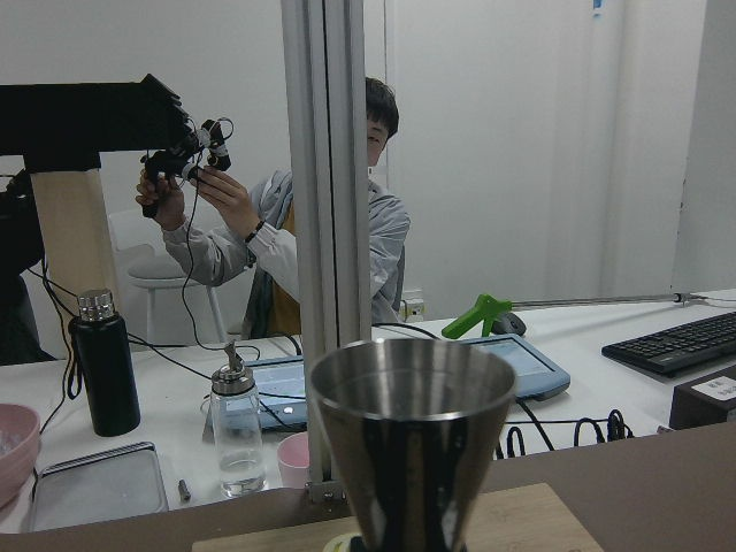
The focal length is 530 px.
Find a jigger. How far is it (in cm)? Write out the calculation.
Position in the image: (389, 431)
Edges: (330, 445), (495, 445)
Size in the image = 495 - 330 = 165 px
Actual size: about 4.3 cm
Depth = focal length * actual size / size in the image = 530 * 4.3 / 165 = 13.8 cm
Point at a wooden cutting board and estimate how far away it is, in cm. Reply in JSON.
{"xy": [524, 518], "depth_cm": 47.1}
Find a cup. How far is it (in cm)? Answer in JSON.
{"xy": [292, 451], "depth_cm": 66.1}
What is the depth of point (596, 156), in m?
2.289
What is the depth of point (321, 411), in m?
0.142
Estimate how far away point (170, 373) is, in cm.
106.0
